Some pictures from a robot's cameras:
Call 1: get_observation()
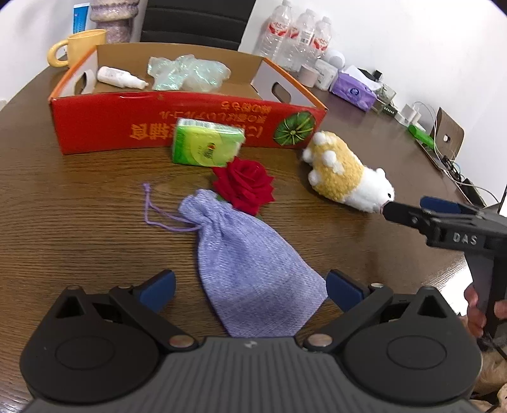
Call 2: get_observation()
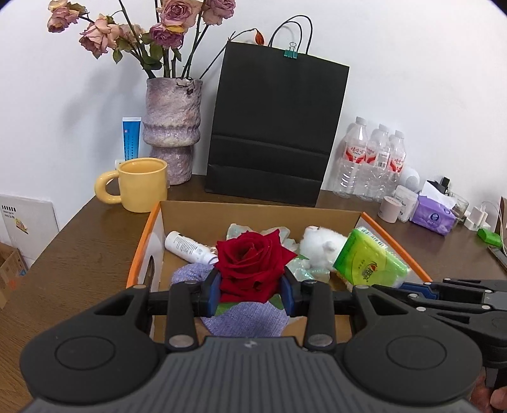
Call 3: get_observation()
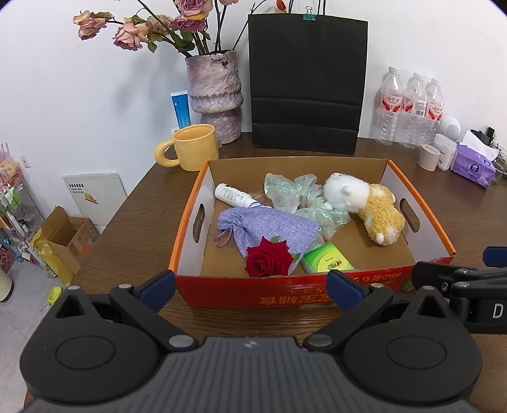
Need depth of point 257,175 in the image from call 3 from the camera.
Approx. 16in

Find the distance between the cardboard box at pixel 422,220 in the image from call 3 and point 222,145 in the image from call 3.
Approx. 19in

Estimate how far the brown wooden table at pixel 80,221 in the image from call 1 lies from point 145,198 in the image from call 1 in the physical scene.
Approx. 3in

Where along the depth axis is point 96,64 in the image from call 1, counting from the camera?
Approx. 11in

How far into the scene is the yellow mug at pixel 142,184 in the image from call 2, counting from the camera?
Approx. 15in

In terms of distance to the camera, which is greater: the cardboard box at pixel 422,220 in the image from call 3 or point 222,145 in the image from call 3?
Point 222,145 in the image from call 3

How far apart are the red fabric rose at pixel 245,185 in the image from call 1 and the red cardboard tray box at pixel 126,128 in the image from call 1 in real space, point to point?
Approx. 5in

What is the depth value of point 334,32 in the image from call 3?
Approx. 14in

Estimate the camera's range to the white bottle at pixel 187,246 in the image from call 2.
Approx. 12in

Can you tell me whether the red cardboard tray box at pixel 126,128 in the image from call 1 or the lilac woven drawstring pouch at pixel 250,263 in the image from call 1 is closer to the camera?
The lilac woven drawstring pouch

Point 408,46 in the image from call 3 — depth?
Approx. 16in

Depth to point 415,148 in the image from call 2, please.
Approx. 24in

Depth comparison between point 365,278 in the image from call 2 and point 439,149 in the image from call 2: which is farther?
Point 439,149 in the image from call 2

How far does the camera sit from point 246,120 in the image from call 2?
Approx. 18in

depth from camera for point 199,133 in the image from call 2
Approx. 20in

